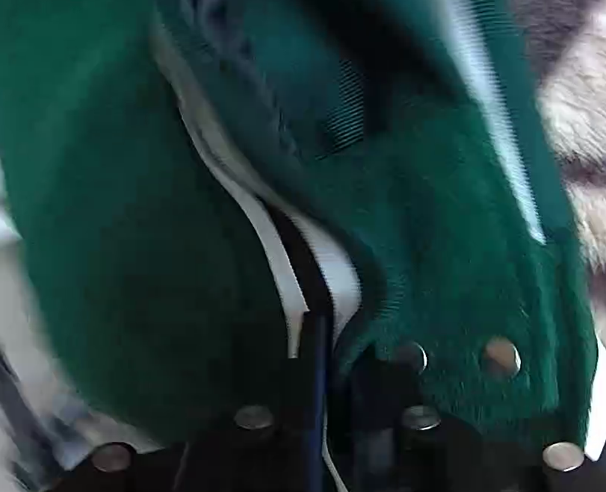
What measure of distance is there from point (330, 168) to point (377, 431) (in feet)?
0.208

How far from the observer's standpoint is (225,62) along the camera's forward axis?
0.377ft

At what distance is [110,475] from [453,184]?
9.7cm

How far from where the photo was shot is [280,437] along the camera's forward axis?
0.079 metres

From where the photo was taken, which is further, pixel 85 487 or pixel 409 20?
pixel 409 20

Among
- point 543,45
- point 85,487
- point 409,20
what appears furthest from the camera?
point 543,45

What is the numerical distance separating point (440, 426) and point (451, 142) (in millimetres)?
65

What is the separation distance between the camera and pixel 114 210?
0.492 feet

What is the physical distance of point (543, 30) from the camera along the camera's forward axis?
0.444 feet

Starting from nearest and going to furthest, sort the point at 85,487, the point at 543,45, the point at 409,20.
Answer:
1. the point at 85,487
2. the point at 409,20
3. the point at 543,45

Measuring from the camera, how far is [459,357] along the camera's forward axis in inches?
4.36

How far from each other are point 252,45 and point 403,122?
0.044 metres

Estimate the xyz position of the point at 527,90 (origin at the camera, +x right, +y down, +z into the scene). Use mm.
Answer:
(57, -39, 104)

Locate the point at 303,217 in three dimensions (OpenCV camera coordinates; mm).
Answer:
(0, -7, 117)

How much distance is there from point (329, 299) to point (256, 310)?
0.081ft

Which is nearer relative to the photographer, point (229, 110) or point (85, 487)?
point (85, 487)

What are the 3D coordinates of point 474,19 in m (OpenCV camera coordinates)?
(0.042, -0.055, 0.099)

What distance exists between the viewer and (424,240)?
0.112 m

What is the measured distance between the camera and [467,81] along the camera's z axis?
10.1cm

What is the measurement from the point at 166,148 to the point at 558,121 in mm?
134

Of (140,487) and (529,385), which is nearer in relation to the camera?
(140,487)

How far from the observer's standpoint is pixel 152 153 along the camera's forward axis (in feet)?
0.457

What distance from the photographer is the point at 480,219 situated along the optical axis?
10.6 centimetres
